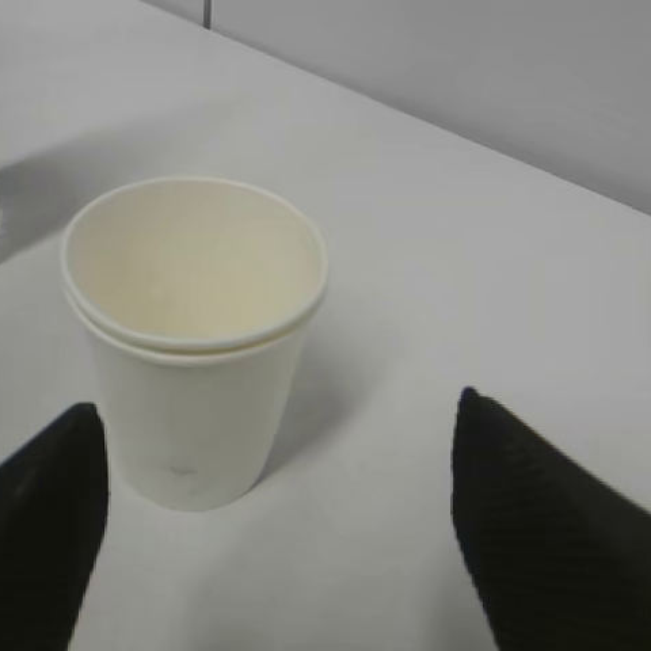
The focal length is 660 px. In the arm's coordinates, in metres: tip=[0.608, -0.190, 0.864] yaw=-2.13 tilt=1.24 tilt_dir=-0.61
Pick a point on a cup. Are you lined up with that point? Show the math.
Cup: pixel (197, 353)
Spot straight below the gripper: (227, 637)
Offset right in the picture ≈ -0.017 m
Offset up in the picture ≈ 0.038 m
Picture right, in the arm's axes = (cos(yaw), sin(yaw)) = (cos(-2.13), sin(-2.13)) = (-0.531, -0.848)
Picture up, in the arm's axes = (-sin(yaw), cos(yaw)) = (0.848, -0.531)
Move = offset right × picture right + offset up × picture up = -0.017 × (-0.531, -0.848) + 0.038 × (0.848, -0.531) = (0.041, -0.006) m
New position = tip + move = (0.608, -0.190) + (0.041, -0.006) = (0.649, -0.196) m
Distance to move = √(0.041² + (-0.006)²) = 0.041 m
Lined up (within 0.02 m)? 0.041 ≥ 0.02, so no
